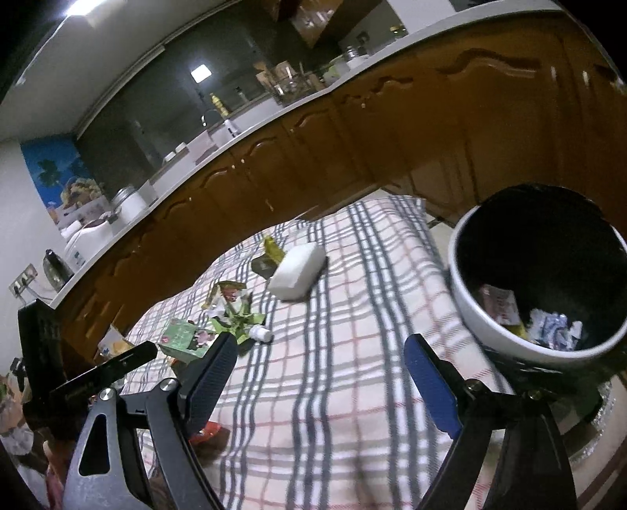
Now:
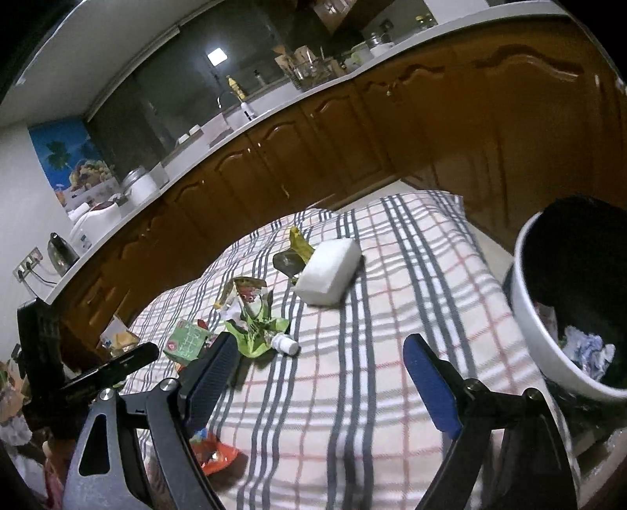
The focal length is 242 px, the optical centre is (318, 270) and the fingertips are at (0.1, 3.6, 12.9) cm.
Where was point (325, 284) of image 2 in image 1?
[292, 280]
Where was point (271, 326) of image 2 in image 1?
[249, 320]
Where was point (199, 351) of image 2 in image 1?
[189, 344]
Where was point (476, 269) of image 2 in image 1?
[418, 258]
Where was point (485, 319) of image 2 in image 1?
[423, 298]
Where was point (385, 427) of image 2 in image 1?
[339, 392]
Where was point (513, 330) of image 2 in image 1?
[446, 304]
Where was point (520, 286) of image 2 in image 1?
[452, 267]
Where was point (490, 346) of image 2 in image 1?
[427, 319]
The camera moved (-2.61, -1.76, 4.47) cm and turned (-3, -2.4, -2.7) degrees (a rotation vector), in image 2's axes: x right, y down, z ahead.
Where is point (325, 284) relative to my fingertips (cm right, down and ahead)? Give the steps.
In image 1: (292, 280)
Lens distortion: small
With the camera's turn undone = (292, 280) rotated by (3, 2.4, 2.7) degrees = (302, 266)
Shift in x = 302 - 325 = -23 px
Pixels from centre = 302 - 318 = -16 px
Depth = (focal length * move right - pixels from centre * move ahead) / shift = (242 * (-2.61) - (-16) * 4.47) / (-23) = (-631.62 - (-71.52)) / (-23) = -560.1 / (-23) = 24.4 cm
Right of the camera = (x - centre x) * depth / focal length = (325 - 318) * 24.4 / 242 = 0.7 cm
Down from the camera = (y - centre y) * depth / focal length = (284 - 270) * 24.4 / 242 = 1.4 cm
Offset = (right, down, depth) - fingertips = (0.7, 1.4, 24.4) - (0.1, 3.6, 12.9) = (0.6, -2.2, 11.5) cm
Between the fingers? no
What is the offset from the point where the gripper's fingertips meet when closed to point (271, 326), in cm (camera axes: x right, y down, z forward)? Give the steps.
In image 1: (249, 320)
Lens distortion: small
With the camera's turn undone = (249, 320) rotated by (3, 2.4, 2.7) degrees = (258, 303)
Shift in y = 303 - 326 = -23 px
Pixels from centre = 303 - 270 = 33 px
Depth = (focal length * move down - pixels from centre * move ahead) / shift = (242 * (-1.76) - 33 * 4.47) / (-23) = (-425.92 - 147.51) / (-23) = -573.43 / (-23) = 24.9 cm
Right of the camera: about -5.0 cm
Down from the camera: about 6.1 cm
Offset = (right, down, depth) - fingertips = (-5.0, 6.1, 24.9) - (0.1, 3.6, 12.9) = (-5.1, 2.5, 12.0) cm
Between the fingers? no
